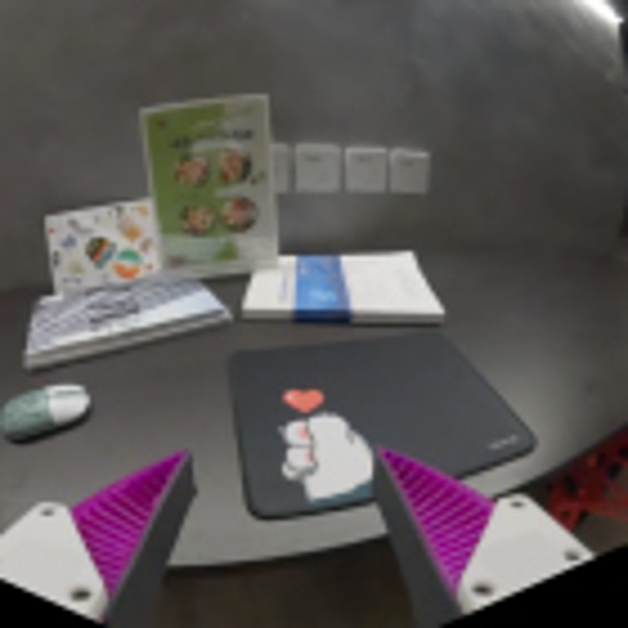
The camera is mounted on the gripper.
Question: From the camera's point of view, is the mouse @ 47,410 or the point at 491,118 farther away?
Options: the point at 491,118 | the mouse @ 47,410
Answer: the point at 491,118

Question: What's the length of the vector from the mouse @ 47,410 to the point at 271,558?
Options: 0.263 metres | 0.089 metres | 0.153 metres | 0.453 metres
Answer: 0.263 metres

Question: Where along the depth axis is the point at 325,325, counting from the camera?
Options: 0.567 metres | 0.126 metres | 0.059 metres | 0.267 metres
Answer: 0.567 metres

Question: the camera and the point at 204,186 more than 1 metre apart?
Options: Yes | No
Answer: No

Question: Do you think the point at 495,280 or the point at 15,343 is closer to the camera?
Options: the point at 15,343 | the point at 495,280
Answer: the point at 15,343

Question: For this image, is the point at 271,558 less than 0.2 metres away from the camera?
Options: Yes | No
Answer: No

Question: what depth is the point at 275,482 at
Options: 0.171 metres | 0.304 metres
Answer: 0.304 metres

